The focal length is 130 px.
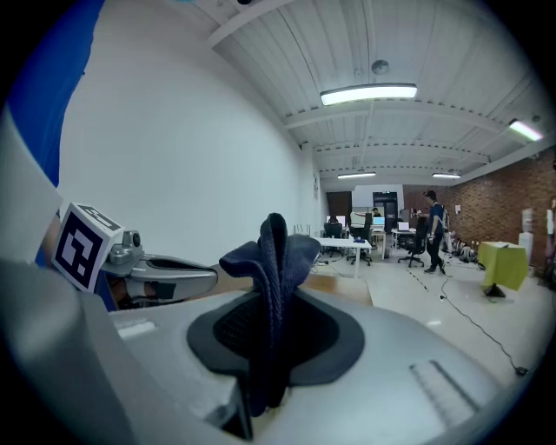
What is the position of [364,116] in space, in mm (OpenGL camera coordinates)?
(1835, 2303, -2080)

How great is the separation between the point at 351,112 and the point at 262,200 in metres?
2.600

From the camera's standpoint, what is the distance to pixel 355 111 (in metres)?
1.934

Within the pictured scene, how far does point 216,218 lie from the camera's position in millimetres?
892

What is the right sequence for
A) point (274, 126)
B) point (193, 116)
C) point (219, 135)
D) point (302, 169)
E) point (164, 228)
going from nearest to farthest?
1. point (164, 228)
2. point (193, 116)
3. point (219, 135)
4. point (274, 126)
5. point (302, 169)

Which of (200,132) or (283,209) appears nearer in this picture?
(200,132)

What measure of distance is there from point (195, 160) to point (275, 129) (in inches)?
66.74

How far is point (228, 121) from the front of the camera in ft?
3.306

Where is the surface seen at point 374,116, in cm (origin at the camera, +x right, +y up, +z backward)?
(211.2, 234.0, -205.2)

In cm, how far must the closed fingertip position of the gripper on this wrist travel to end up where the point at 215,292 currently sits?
49.1

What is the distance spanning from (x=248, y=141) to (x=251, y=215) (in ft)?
2.700

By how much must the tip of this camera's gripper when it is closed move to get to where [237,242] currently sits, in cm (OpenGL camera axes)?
(-34.8, -11.7, -94.7)

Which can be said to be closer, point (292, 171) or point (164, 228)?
point (164, 228)

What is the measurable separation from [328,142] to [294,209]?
260.4cm

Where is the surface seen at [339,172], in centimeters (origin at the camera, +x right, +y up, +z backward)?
(203.6, 169.6, -412.5)

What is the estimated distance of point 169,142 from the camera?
22.65 inches

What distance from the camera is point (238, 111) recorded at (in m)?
1.132

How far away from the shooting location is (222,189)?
3.154 feet

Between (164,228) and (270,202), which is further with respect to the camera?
(270,202)

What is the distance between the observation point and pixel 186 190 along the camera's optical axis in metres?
0.696

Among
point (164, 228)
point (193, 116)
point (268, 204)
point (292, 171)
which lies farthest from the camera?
point (292, 171)

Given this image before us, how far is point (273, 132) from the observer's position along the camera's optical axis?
1811 mm

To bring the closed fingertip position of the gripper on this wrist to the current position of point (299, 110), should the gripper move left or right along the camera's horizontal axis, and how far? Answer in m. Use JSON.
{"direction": "right", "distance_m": 0.382}

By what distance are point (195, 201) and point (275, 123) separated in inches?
78.66

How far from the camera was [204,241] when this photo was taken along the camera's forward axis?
0.789 meters

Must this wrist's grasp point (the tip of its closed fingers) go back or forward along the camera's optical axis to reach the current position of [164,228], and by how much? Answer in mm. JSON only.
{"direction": "forward", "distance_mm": 461}

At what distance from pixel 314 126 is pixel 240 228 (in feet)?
9.625
